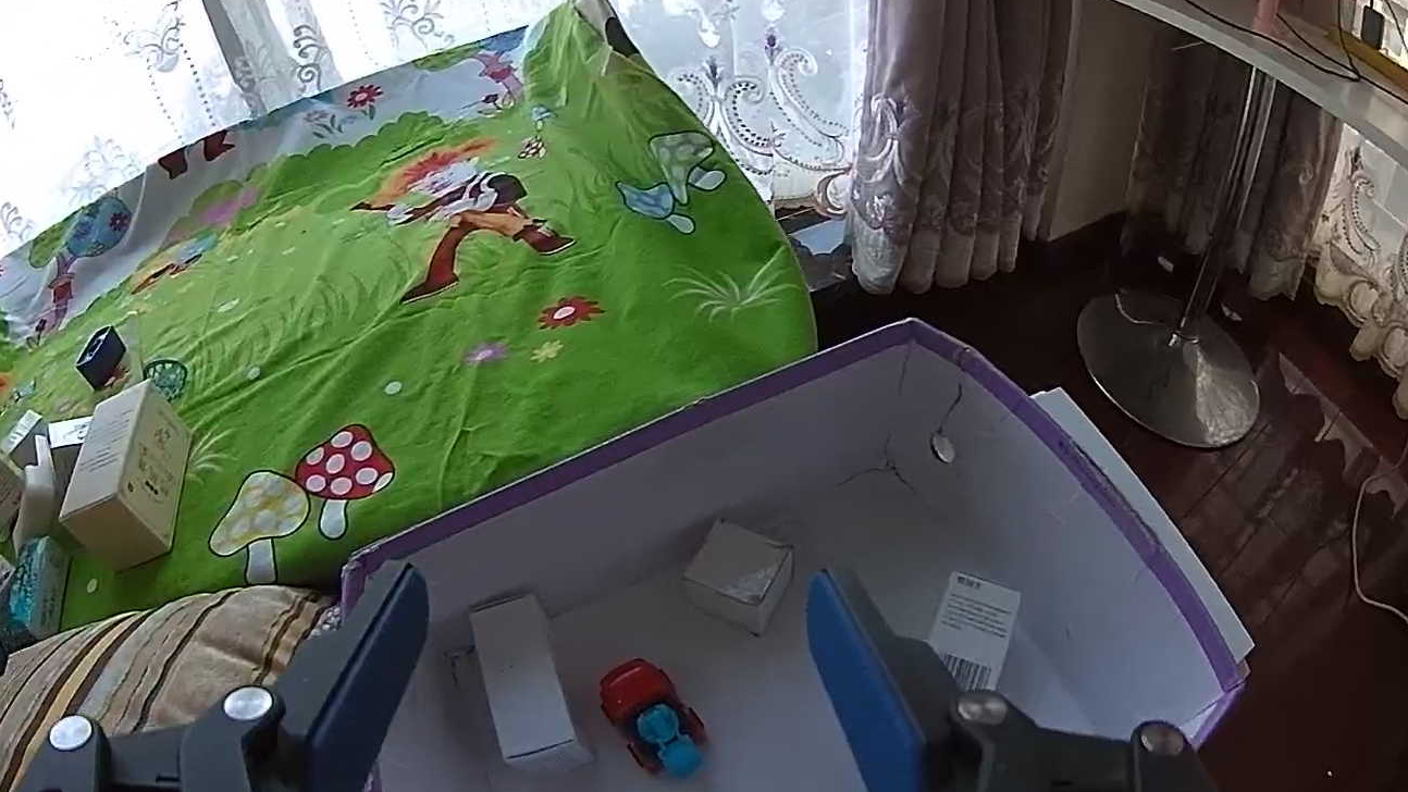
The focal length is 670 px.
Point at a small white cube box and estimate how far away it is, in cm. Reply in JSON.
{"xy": [740, 576], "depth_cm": 32.5}
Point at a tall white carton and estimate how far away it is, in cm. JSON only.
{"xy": [523, 678], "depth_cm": 29.6}
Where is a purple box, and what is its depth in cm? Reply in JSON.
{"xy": [1143, 545], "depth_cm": 20.7}
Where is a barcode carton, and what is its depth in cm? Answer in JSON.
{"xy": [975, 625], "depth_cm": 27.3}
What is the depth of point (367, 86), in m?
0.70
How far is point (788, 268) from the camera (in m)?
0.36
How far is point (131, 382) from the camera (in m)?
0.43
